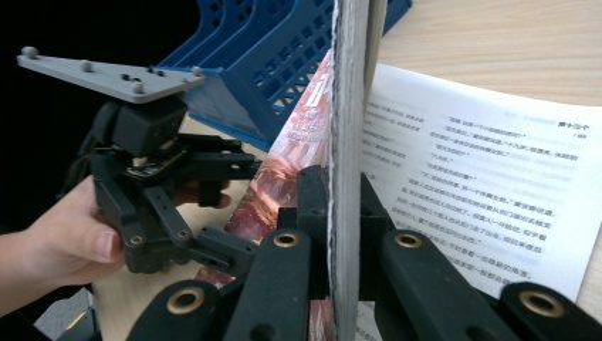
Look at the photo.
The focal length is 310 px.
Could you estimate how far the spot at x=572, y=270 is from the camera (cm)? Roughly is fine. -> About 14 centimeters.
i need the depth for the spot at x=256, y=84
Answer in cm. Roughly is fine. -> 29 centimeters from the camera.
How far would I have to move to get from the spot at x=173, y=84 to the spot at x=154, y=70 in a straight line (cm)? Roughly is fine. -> Roughly 2 centimeters in a straight line.
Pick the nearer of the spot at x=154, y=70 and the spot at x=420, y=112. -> The spot at x=154, y=70 is in front.
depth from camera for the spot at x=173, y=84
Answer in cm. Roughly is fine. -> 20 centimeters.
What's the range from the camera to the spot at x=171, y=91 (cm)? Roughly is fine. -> Roughly 20 centimeters from the viewpoint.
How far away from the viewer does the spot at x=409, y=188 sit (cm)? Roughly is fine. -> Looks like 21 centimeters.
